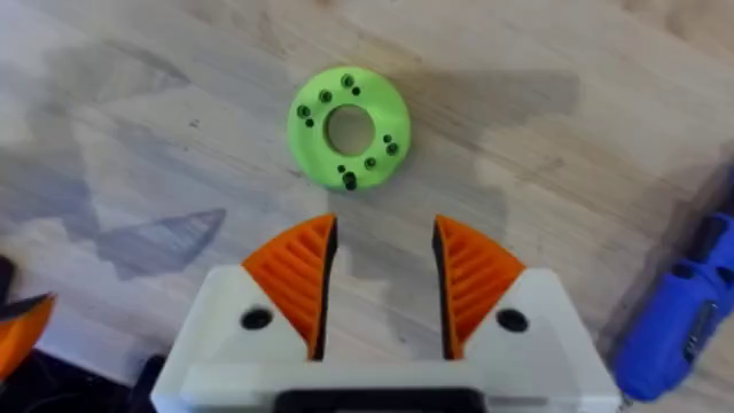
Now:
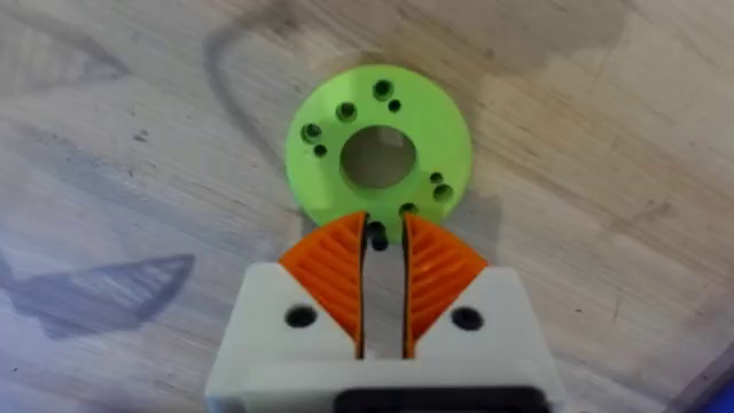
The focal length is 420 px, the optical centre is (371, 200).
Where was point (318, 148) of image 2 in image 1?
[308, 121]
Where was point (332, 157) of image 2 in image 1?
[317, 127]
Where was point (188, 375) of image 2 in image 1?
hidden
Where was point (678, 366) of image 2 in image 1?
[599, 295]
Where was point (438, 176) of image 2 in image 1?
[388, 136]
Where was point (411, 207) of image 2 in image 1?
[372, 160]
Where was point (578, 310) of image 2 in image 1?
[510, 246]
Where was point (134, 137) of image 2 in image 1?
[190, 124]
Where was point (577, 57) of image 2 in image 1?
[477, 58]
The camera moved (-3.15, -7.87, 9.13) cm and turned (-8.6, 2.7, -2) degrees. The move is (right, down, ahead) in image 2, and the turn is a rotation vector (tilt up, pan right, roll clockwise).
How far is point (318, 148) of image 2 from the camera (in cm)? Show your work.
In image 1: (308, 121)
Lens distortion: small
Without the rotation = (308, 121) rotated by (8.6, -2.7, 2) degrees = (289, 50)
Disparity in y = 50 − 148 = -98 px
Pixels from centre = 50 − 200 = -150 px
Depth = (focal length × move down − pixels from centre × move ahead) / disparity = (420 × (-7.87) − (-150) × 9.13) / (-98) = (-3305.4 − (-1369.5)) / (-98) = -1935.9 / (-98) = 19.8 cm
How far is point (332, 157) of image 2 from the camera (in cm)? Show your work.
In image 1: (317, 127)
Lens distortion: small
Without the rotation = (317, 127) rotated by (8.6, -2.7, 2) degrees = (298, 57)
Disparity in y = 57 − 157 = -100 px
Pixels from centre = 57 − 200 = -143 px
Depth = (focal length × move down − pixels from centre × move ahead) / disparity = (420 × (-7.87) − (-143) × 9.13) / (-100) = (-3305.4 − (-1305.59)) / (-100) = -1999.81 / (-100) = 20.0 cm
